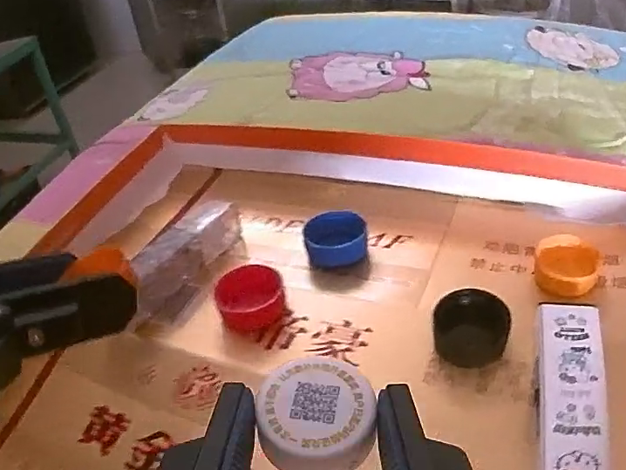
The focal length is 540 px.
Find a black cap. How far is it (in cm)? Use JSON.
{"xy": [472, 328], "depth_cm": 19.2}
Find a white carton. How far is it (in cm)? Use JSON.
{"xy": [572, 405], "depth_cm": 16.1}
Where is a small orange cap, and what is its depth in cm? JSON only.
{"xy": [568, 262], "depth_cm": 21.4}
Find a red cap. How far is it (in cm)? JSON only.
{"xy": [249, 296], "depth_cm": 22.5}
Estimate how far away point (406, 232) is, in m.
0.258
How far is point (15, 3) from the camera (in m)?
2.066
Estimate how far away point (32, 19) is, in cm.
218.7
